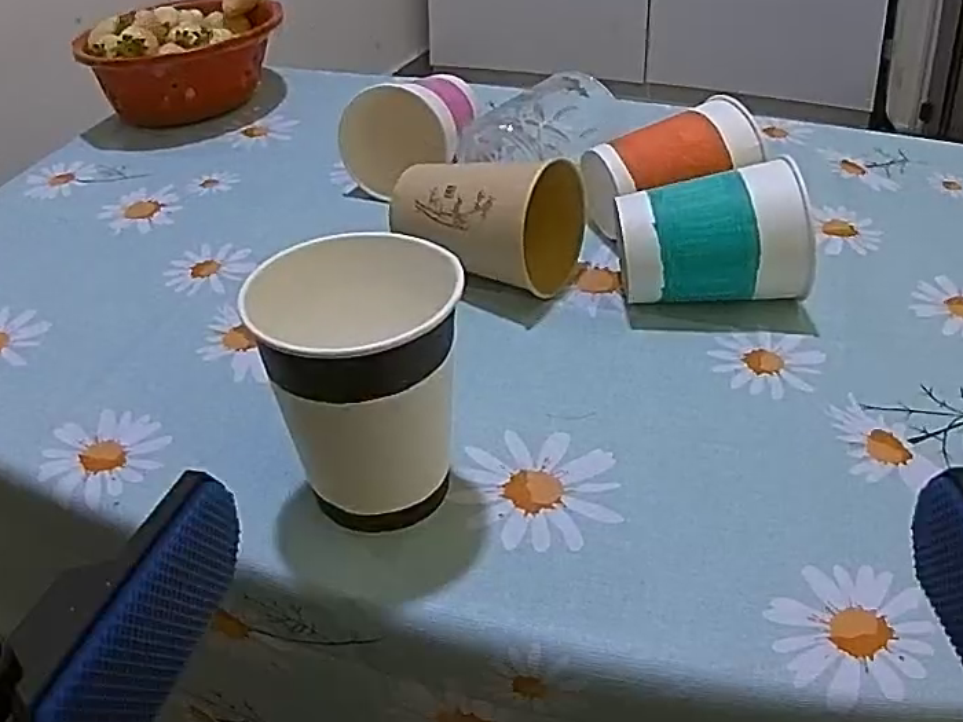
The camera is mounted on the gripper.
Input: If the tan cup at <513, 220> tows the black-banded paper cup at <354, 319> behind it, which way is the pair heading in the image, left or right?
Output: Right
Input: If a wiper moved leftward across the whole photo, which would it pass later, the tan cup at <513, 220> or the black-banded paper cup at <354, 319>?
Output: The black-banded paper cup
